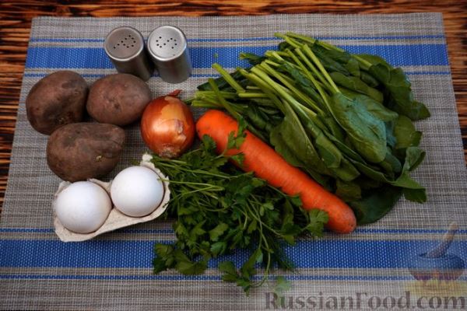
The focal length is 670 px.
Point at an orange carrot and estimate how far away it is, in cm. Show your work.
Pixel: (277, 170)
Opposite edges: (201, 117), (355, 226)
Apparent size = √((355 − 201)² + (226 − 117)²) = 189 px
Actual size ≈ 17.2 cm
Depth = focal length × actual size / apparent size = 670 × 17.2 / 189 = 61.0 cm
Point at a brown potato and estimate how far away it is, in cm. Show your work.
Pixel: (84, 150)
Opposite edges: (47, 159), (124, 141)
Apparent size = √((124 − 47)² + (159 − 141)²) = 79 px
Actual size ≈ 7.1 cm
Depth = focal length × actual size / apparent size = 670 × 7.1 / 79 = 60.2 cm
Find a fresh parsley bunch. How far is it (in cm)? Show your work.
Pixel: (229, 217)
Opposite edges: (152, 161), (292, 263)
Apparent size = √((292 − 152)² + (263 − 161)²) = 173 px
Actual size ≈ 15.2 cm
Depth = focal length × actual size / apparent size = 670 × 15.2 / 173 = 58.9 cm
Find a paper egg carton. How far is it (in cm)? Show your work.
Pixel: (114, 213)
Opposite edges: (55, 232), (167, 186)
Apparent size = √((167 − 55)² + (232 − 186)²) = 121 px
Actual size ≈ 10.7 cm
Depth = focal length × actual size / apparent size = 670 × 10.7 / 121 = 59.2 cm
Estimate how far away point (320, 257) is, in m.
0.609
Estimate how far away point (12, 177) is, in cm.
64.2
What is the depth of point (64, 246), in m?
0.618
